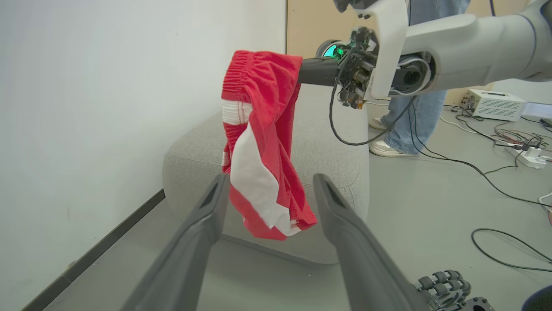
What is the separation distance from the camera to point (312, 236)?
0.486 metres

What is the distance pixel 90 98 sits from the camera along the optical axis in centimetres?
59.2

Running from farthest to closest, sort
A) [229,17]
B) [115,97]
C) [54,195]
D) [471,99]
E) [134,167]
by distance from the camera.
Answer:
[471,99]
[229,17]
[134,167]
[115,97]
[54,195]

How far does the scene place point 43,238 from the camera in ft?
1.731

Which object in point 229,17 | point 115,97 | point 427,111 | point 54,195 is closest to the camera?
point 54,195

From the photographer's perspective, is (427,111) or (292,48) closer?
(427,111)

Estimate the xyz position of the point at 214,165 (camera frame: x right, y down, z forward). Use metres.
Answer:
(-0.152, 0.041, 0.533)

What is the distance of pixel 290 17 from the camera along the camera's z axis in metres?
1.867

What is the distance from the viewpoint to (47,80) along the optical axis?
49.2cm

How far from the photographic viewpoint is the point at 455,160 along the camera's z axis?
3.654 ft

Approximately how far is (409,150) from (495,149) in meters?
0.614

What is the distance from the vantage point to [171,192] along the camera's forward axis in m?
0.618

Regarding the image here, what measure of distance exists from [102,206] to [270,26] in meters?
1.584

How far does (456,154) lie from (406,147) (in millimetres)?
333

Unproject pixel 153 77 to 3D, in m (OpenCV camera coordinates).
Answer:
(-0.451, -0.265, 0.770)

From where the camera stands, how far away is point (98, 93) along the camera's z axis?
1.994 feet

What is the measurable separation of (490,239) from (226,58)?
139.4 centimetres

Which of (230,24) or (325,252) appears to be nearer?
(325,252)

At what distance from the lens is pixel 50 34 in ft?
1.570

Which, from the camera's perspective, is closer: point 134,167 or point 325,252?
point 325,252

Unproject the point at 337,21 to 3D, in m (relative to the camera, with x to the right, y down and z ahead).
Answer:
(0.529, -1.086, 1.764)

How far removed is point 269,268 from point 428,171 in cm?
91.2

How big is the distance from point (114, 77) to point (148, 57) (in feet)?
0.474
